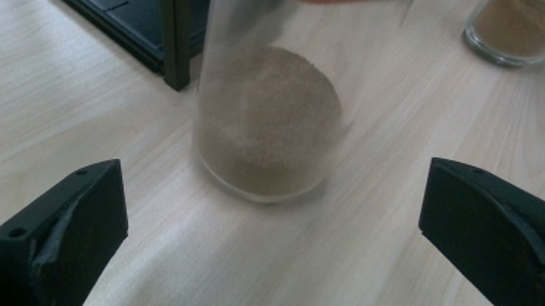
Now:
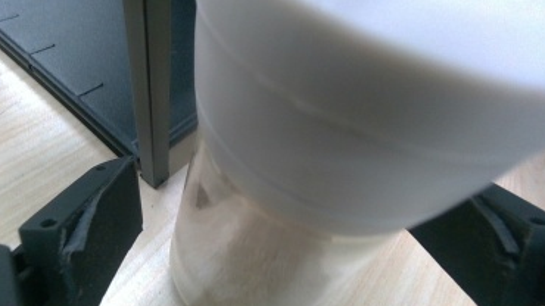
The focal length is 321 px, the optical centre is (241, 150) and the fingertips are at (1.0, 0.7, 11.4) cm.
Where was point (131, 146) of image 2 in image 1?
[156, 51]
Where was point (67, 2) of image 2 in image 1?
out of view
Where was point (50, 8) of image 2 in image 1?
out of view
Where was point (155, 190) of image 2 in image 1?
[177, 92]
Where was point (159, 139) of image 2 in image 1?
[182, 44]
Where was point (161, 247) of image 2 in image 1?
[183, 137]
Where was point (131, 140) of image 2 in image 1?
[156, 45]
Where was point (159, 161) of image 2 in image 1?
[182, 67]
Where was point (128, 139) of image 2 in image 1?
[153, 45]
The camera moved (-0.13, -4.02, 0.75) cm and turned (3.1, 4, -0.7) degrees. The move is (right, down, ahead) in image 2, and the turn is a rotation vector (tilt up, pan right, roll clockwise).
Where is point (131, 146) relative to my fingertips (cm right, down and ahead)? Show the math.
Same point in image 1: (156, 51)
Lens distortion: small
Without the rotation = (156, 51) rotated by (-3.1, -4, 0.7) degrees = (134, 67)
Disparity in y = 67 - 146 = -79 px
Pixels from centre = 67 - 150 = -83 px
Depth = (focal length * move down - pixels from centre * move ahead) / disparity = (321 * (-4.02) - (-83) * 0.75) / (-79) = (-1290.42 - (-62.25)) / (-79) = -1228.17 / (-79) = 15.5 cm
Right of the camera = (x - centre x) * depth / focal length = (131 - 241) * 15.5 / 321 = -5.3 cm
Down from the camera = (y - centre y) * depth / focal length = (146 - 150) * 15.5 / 321 = -0.2 cm
From the fingertips = (right, down, depth) - fingertips = (-5.3, -0.2, 15.5) - (1.0, 0.7, 11.4) = (-6.3, -0.9, 4.1) cm
Between the fingers? no
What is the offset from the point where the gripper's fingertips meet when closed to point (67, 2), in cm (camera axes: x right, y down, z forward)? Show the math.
Same point in image 1: out of view, so can't triangulate
Depth ≈ 22.0 cm
Right of the camera ≈ -12.1 cm
Down from the camera ≈ -10.3 cm
From the fingertips = (right, down, depth) - fingertips = (-12.1, -10.3, 22.0) - (1.0, 0.7, 11.4) = (-13.1, -11.0, 10.6) cm
Between the fingers? no
